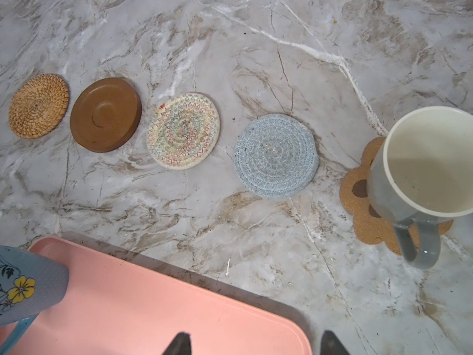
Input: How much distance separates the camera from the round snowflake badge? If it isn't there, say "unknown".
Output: unknown
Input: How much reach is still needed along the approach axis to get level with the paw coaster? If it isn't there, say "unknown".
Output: 20.0 cm
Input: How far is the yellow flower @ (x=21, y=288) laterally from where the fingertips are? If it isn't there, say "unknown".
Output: 23.6 cm to the left
